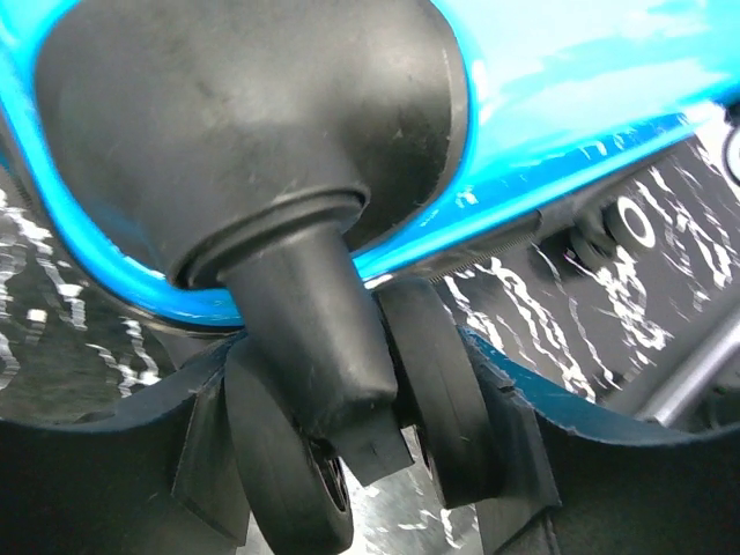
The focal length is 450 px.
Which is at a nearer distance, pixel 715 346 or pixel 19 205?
pixel 19 205

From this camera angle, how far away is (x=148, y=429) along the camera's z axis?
90 millimetres

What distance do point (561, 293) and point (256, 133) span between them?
0.381m

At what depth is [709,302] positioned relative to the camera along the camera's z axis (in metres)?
0.474

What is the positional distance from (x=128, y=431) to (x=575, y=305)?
389 millimetres

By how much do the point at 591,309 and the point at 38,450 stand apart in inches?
16.68

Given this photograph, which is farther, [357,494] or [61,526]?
[357,494]

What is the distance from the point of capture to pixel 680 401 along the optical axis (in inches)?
16.25

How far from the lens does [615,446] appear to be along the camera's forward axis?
77 millimetres

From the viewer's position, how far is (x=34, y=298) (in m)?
0.252

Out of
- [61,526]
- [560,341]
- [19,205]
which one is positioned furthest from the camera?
[560,341]

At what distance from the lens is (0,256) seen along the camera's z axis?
0.251 m

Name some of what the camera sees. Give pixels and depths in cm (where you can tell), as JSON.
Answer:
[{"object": "black twin wheel", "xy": [445, 393], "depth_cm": 8.9}, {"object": "blue shell", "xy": [555, 69]}]

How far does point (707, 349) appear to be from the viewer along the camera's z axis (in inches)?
17.62

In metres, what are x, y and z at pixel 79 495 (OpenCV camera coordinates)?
(-0.046, 0.034, 0.070)

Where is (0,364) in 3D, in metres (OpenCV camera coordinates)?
(-0.198, 0.044, 0.238)

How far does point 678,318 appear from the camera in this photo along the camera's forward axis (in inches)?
17.63

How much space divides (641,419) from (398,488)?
249 mm
